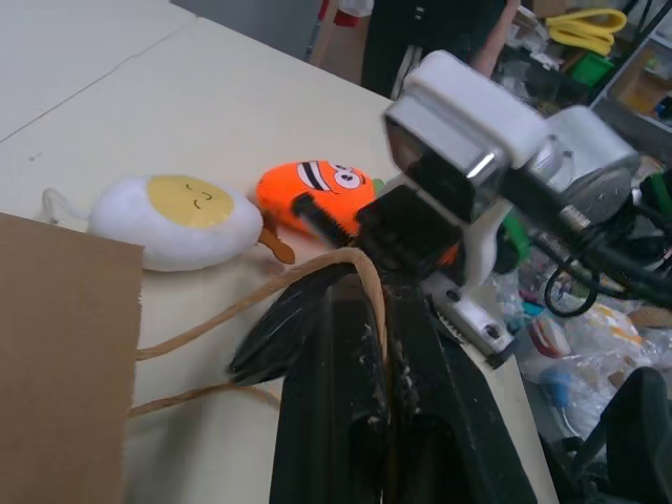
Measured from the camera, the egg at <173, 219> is 24.2 cm away.
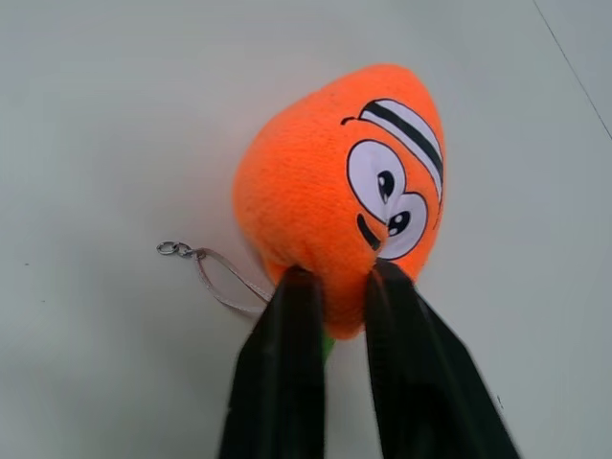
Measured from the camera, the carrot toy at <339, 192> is 8.9 cm away.
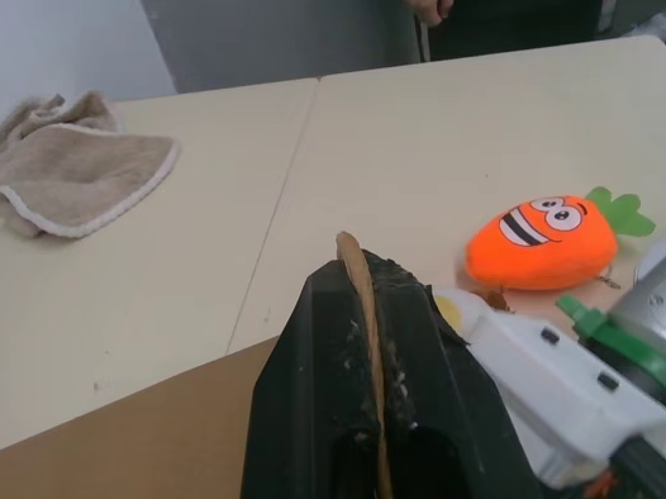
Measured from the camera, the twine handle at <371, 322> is 7.1 cm away.
